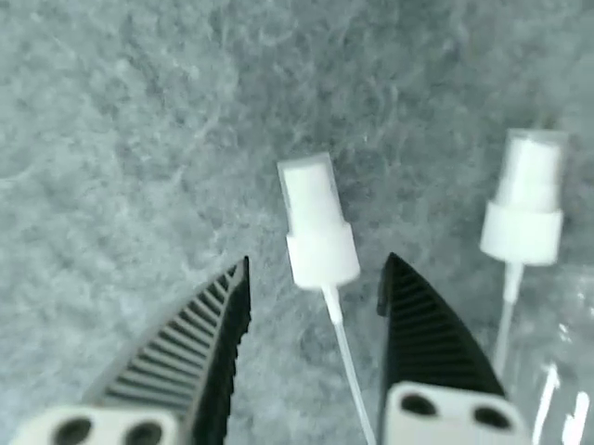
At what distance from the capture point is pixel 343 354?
16.4cm

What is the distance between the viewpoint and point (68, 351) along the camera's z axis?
165 mm

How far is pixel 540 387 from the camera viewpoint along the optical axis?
0.549 feet

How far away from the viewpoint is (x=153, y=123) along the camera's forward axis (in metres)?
0.14

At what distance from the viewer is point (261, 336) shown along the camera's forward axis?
0.531ft

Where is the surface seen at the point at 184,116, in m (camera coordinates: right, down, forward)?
(-0.037, -0.037, 0.140)

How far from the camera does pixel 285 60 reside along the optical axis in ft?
0.44

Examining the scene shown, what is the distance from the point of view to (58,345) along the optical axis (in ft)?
0.54

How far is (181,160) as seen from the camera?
14.4cm

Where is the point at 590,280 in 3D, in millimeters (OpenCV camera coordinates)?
(109, 20, 155)

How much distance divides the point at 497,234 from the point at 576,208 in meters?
0.04

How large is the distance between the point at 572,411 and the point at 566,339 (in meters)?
0.03

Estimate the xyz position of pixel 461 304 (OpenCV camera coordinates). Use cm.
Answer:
(6.3, 3.0, 15.8)

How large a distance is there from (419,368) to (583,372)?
0.398 feet

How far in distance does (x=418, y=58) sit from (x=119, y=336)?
0.15 metres

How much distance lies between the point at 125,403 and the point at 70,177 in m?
0.10

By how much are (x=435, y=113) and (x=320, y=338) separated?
9.2cm

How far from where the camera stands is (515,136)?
0.14 meters
